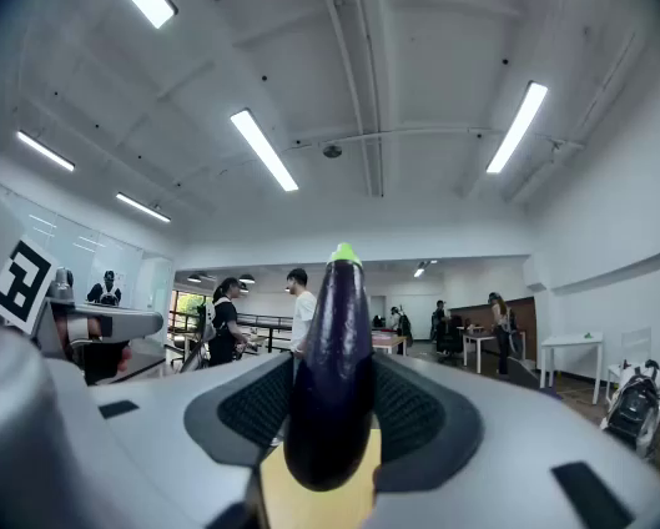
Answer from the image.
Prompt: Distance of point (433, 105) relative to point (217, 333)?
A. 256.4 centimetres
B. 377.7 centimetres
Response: B. 377.7 centimetres

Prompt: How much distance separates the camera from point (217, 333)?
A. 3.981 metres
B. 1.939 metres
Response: B. 1.939 metres

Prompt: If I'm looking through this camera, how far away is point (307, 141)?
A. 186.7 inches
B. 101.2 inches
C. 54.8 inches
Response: B. 101.2 inches

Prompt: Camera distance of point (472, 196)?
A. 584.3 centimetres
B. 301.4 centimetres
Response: B. 301.4 centimetres

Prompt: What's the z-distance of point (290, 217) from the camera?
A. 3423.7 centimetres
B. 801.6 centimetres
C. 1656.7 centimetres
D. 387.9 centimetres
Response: D. 387.9 centimetres

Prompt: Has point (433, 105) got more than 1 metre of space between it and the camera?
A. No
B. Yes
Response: B. Yes

